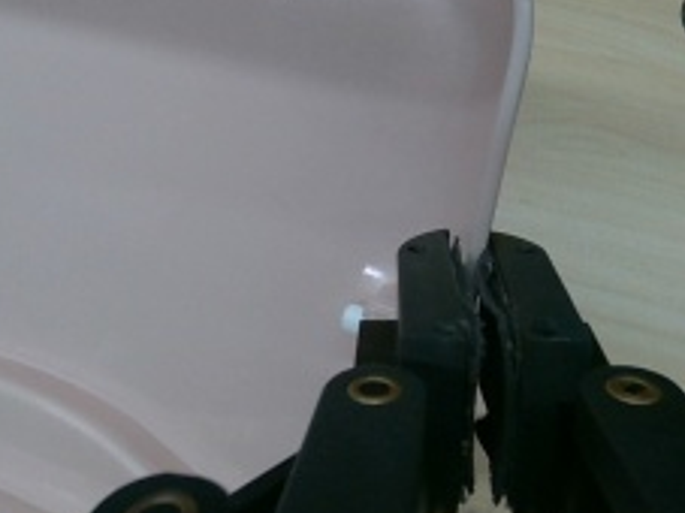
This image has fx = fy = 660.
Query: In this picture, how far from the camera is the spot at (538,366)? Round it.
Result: Roughly 8 centimetres.
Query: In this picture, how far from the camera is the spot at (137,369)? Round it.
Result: Roughly 22 centimetres.
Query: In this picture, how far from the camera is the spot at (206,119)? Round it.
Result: Roughly 20 centimetres.
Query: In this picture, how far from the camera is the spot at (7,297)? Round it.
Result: Roughly 23 centimetres.
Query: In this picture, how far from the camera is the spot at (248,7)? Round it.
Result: Roughly 19 centimetres.
